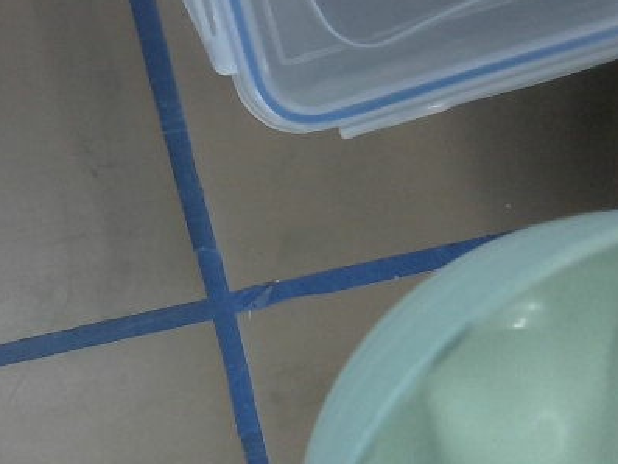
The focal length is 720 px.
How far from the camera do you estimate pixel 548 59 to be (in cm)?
22.3

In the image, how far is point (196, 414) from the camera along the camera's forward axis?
1.048 feet

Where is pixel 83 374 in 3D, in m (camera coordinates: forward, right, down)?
(0.309, -0.099, 0.063)

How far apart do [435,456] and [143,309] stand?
6.44 inches

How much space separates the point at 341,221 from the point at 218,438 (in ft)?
0.371

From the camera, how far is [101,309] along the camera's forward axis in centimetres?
30.3

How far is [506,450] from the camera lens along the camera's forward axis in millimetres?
183

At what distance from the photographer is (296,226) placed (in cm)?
30.5

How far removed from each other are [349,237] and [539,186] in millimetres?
82

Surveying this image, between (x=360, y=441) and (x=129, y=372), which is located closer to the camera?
(x=360, y=441)

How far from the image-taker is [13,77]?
10.94 inches

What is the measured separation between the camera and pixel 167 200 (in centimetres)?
29.6

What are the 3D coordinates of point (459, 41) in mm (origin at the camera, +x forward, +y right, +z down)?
(219, 44, -55)

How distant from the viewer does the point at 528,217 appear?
316mm

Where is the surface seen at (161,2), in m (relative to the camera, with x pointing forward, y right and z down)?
(0.279, -0.057, -0.088)

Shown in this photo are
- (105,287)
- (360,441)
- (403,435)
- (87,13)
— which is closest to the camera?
(360,441)

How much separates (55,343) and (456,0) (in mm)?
210

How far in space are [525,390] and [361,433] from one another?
0.066m

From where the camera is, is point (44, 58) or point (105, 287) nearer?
point (44, 58)

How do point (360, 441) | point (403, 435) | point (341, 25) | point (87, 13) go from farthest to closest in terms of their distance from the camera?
point (87, 13), point (341, 25), point (403, 435), point (360, 441)

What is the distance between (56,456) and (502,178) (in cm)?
23.0

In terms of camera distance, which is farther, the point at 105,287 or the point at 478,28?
the point at 105,287

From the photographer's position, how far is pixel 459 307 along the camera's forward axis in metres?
0.144
